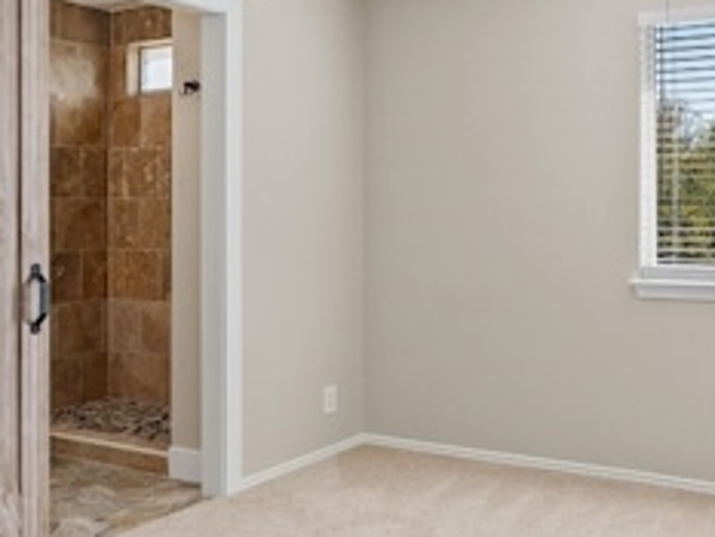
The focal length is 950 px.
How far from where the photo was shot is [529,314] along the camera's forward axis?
469 centimetres

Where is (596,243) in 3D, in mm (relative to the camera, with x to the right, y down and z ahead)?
(1151, -118, 4436)

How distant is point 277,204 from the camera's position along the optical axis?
4.71 m

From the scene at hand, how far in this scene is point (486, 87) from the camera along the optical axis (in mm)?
4766

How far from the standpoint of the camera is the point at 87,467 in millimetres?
5222

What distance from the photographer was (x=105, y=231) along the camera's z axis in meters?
6.68

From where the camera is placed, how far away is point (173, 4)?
4.20 metres

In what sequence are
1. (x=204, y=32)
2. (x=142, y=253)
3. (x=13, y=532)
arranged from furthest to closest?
(x=142, y=253) > (x=204, y=32) > (x=13, y=532)

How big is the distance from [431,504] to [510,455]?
29.3 inches

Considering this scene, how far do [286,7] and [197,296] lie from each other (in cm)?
144

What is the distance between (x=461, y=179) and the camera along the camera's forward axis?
488cm

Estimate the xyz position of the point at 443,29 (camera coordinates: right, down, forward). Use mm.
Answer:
(459, -1250, 4898)

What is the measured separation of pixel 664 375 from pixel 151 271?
11.5 feet

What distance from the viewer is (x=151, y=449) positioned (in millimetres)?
5120

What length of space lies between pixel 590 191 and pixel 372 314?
1439 mm

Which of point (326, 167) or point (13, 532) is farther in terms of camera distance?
point (326, 167)

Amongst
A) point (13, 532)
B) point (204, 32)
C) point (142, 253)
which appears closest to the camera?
point (13, 532)

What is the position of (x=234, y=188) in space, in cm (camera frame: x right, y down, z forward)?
(-52, -37, 445)

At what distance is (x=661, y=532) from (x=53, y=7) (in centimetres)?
477

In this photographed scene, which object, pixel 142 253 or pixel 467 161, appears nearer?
pixel 467 161

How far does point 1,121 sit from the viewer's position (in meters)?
3.51

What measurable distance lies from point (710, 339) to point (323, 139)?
7.12 ft

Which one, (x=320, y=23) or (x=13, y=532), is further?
(x=320, y=23)
